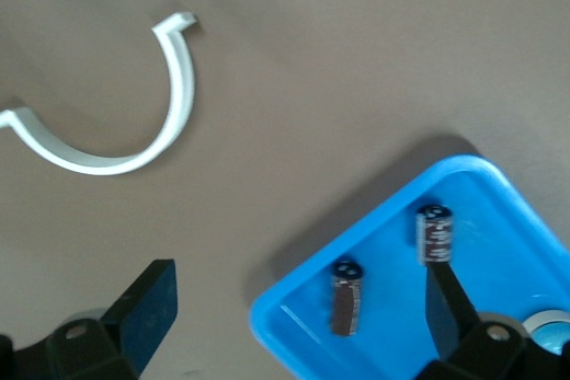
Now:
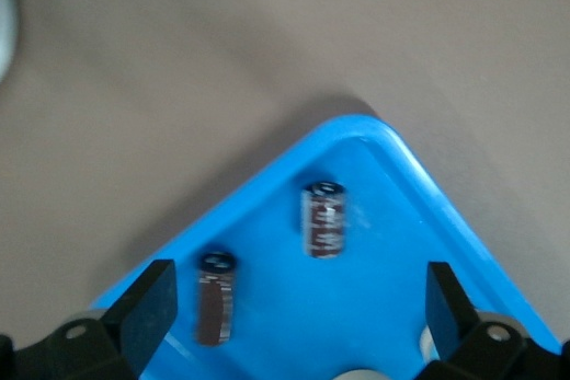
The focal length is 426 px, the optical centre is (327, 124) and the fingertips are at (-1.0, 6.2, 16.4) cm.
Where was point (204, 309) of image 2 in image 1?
[337, 307]
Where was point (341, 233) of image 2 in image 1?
[449, 248]
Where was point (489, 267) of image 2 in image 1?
out of view
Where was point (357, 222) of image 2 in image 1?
[461, 237]
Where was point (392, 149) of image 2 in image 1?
[494, 181]
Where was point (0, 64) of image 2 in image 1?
[183, 118]
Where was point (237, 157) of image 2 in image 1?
[362, 187]
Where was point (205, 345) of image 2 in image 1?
[338, 335]
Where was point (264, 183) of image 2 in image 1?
[390, 210]
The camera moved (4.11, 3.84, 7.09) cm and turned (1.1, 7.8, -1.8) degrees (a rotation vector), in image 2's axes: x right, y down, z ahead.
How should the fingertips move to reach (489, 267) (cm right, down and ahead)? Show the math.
Same point in image 1: out of view, so can't triangulate
Depth by eye ≈ 29.9 cm
Right of the camera ≈ 11.4 cm
Down from the camera ≈ 10.2 cm
From the fingertips = (right, down, depth) − fingertips = (11.4, 10.2, 29.9) − (-1.0, 6.2, 16.4) = (12.4, 4.0, 13.5) cm
Would closing now pinch that exact spot? no
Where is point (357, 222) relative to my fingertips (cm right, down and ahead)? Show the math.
Same point in image 1: (461, 237)
Lens distortion: small
Corrected for the turn = (461, 237) rotated by (-1.1, -7.8, 1.8) degrees = (396, 245)
Disparity in x = 396 − 357 = 39 px
Pixels from centre = 396 − 327 = 69 px
Depth = (focal length × move right − pixels from centre × move ahead) ÷ disparity = (426 × 4.11 − 69 × 7.09) ÷ 39 = (1750.86 − 489.21) ÷ 39 = 1261.65 ÷ 39 = 32.4 cm
Right of the camera = (x − centre x) × depth ÷ focal length = (357 − 327) × 32.4 ÷ 426 = 2.3 cm
Down from the camera = (y − centre y) × depth ÷ focal length = (222 − 124) × 32.4 ÷ 426 = 7.5 cm
From the fingertips = (right, down, depth) − fingertips = (2.3, 7.5, 32.4) − (-1.0, 6.2, 16.4) = (3.3, 1.3, 16.0) cm
Would closing now pinch that exact spot? no
